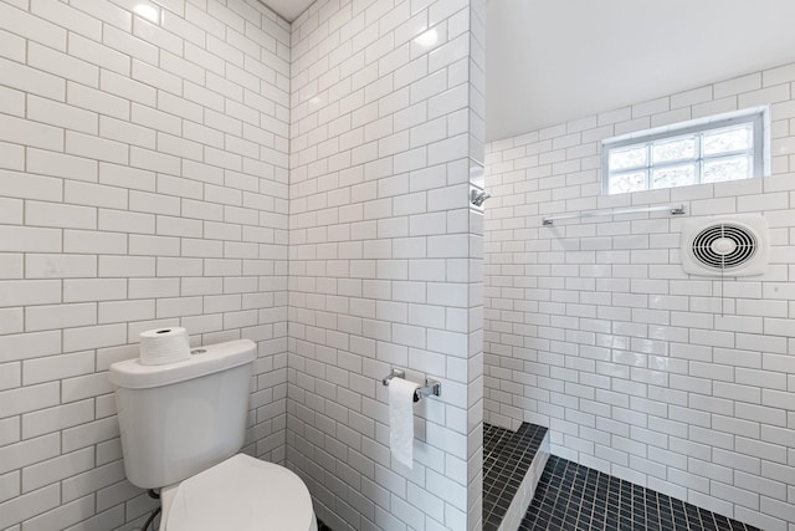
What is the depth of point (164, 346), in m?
0.95
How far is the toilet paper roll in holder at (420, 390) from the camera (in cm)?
97.1
